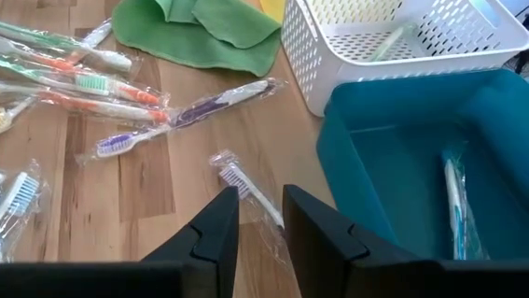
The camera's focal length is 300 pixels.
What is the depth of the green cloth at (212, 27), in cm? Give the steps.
Actual size ≈ 17.8 cm
Opposite edges: (119, 4), (279, 44)
Apparent size = √((279 - 119)² + (44 - 4)²) = 165 px
Depth = focal length · actual size / apparent size = 300 · 17.8 / 165 = 32.4 cm
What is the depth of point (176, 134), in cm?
27.6
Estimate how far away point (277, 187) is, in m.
0.259
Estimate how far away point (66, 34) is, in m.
0.327
